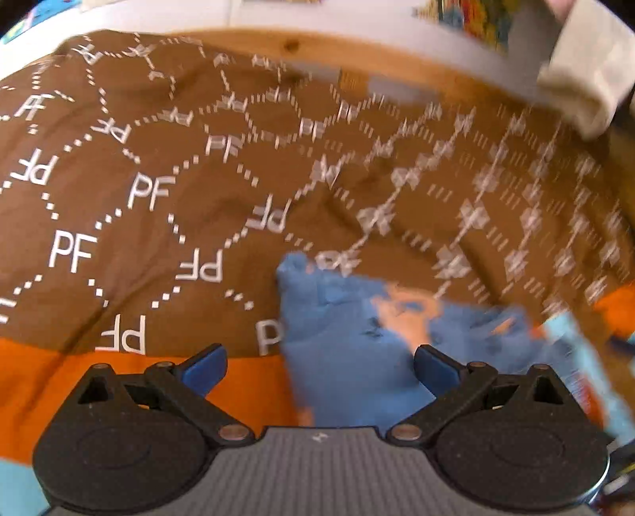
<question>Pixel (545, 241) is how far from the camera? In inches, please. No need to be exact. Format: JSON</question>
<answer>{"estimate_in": 11}</answer>
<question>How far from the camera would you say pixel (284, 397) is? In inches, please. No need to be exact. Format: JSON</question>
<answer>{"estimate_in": 6}</answer>
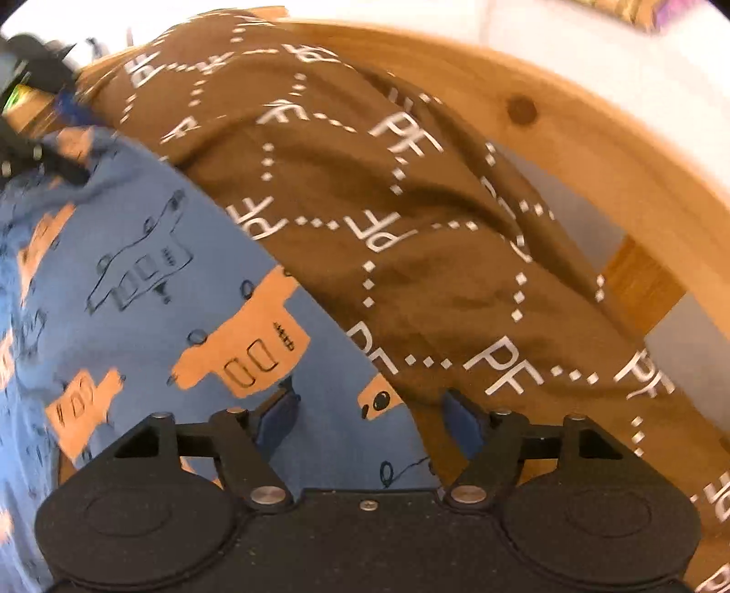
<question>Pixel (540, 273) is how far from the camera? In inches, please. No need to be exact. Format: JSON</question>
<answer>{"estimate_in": 6}</answer>
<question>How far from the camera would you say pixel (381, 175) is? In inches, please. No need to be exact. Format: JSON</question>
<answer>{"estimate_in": 7}</answer>
